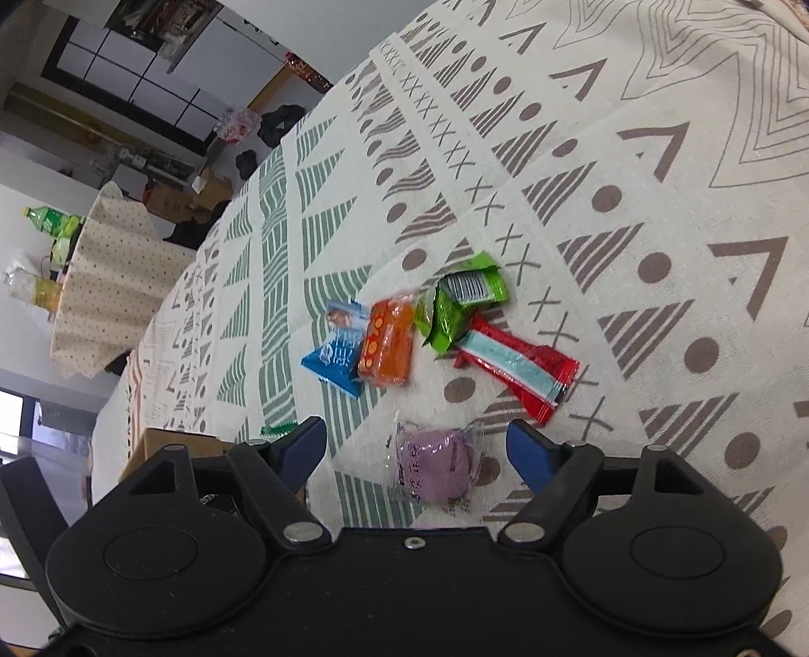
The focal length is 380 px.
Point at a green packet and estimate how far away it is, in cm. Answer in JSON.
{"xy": [445, 309], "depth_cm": 19.3}
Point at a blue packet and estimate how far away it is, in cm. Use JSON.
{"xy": [335, 359], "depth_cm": 23.6}
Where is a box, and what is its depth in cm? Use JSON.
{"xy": [217, 190], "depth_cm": 175.9}
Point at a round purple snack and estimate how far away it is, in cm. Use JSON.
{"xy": [434, 459], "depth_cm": 17.5}
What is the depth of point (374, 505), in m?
0.210
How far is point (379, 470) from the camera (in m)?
0.216
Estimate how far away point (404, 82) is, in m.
0.315
